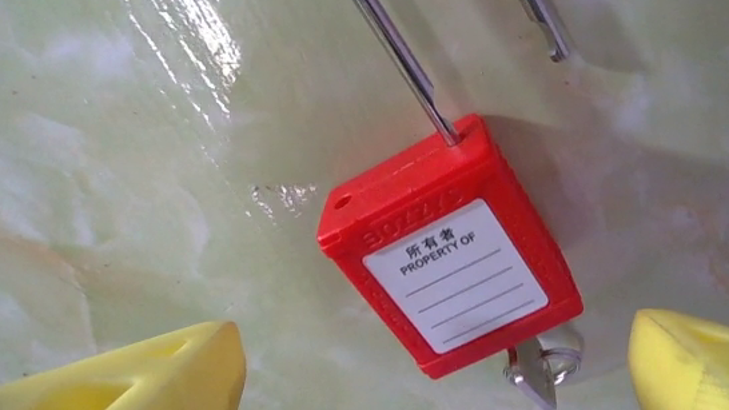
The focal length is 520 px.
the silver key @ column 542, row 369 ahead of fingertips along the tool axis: 2.7 cm
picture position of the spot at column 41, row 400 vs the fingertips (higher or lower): lower
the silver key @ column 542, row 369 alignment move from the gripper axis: right by 2.8 cm / down by 3.9 cm
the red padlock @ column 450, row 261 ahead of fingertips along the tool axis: 1.3 cm
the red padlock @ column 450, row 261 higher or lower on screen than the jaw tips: higher
